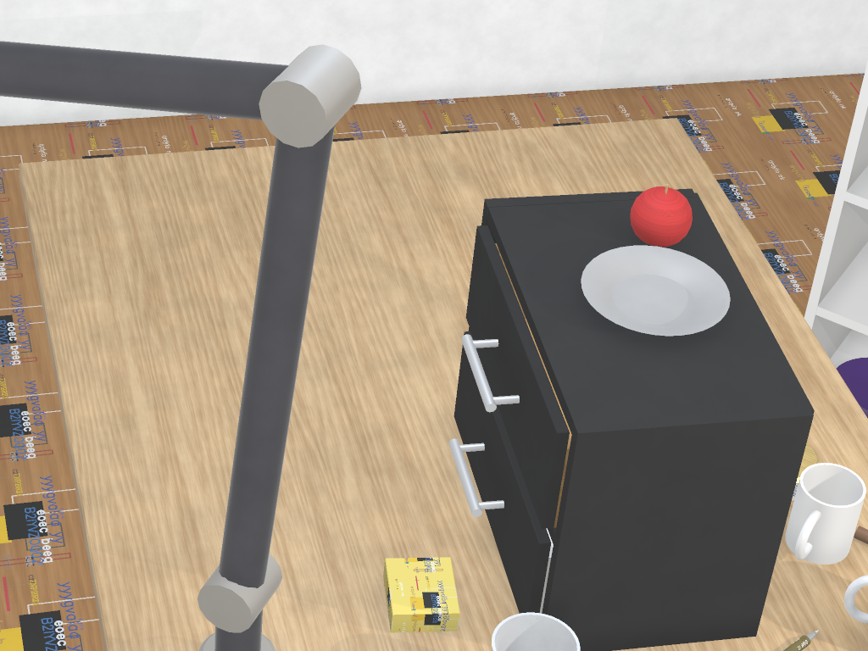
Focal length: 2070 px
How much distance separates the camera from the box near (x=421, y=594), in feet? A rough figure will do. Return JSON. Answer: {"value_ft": 7}
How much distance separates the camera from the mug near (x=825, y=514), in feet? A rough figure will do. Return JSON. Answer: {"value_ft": 7}
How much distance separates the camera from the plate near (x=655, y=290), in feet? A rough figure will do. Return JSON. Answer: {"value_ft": 7}
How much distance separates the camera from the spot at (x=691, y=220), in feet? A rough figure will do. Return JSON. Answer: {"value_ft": 7}
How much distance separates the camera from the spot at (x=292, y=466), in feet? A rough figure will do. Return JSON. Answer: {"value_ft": 7}
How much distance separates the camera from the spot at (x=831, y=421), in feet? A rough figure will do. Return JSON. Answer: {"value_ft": 8}
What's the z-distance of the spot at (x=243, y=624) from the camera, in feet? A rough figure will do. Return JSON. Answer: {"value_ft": 6}
